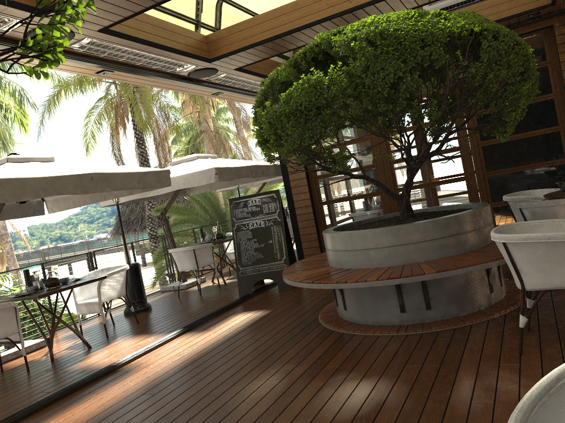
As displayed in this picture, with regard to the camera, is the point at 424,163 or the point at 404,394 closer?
the point at 404,394

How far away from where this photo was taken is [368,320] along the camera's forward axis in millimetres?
4310

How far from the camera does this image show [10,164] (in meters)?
5.02

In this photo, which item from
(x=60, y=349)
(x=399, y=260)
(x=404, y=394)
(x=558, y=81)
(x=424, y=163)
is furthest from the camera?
(x=424, y=163)

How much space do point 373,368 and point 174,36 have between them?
383 cm

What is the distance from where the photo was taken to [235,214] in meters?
7.10

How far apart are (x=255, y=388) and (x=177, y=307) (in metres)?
3.86

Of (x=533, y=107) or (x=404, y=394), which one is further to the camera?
(x=533, y=107)

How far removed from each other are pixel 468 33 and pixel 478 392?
8.21ft

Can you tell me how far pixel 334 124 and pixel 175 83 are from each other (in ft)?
7.18

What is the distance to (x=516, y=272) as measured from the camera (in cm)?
306

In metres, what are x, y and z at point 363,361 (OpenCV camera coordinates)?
(0.58, 1.14, 3.51)

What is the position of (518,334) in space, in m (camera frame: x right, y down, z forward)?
(1.67, 0.94, 3.47)

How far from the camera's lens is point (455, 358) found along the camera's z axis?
323 cm

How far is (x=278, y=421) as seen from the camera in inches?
111

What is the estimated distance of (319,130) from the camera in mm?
3662

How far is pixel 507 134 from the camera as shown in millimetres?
4057

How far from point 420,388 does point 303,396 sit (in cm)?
72

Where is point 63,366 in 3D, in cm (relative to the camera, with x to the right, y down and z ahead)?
(-221, 166, 493)

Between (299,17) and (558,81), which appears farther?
(558,81)

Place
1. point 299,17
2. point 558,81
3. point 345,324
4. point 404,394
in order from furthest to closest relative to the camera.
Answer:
point 558,81
point 299,17
point 345,324
point 404,394

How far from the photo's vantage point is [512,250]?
9.99 ft

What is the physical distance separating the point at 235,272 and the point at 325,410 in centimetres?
674
